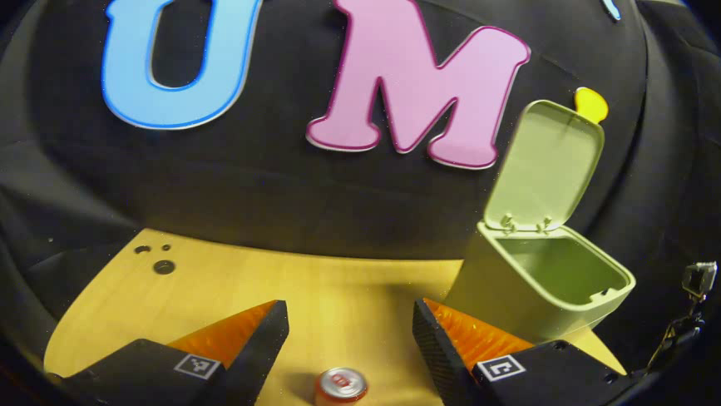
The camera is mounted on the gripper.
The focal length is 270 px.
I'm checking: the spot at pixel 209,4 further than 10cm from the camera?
yes

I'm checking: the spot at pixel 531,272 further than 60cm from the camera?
no

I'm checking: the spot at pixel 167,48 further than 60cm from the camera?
no

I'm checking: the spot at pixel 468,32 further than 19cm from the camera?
yes

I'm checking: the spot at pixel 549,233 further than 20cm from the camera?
yes

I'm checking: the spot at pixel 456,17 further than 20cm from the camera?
yes

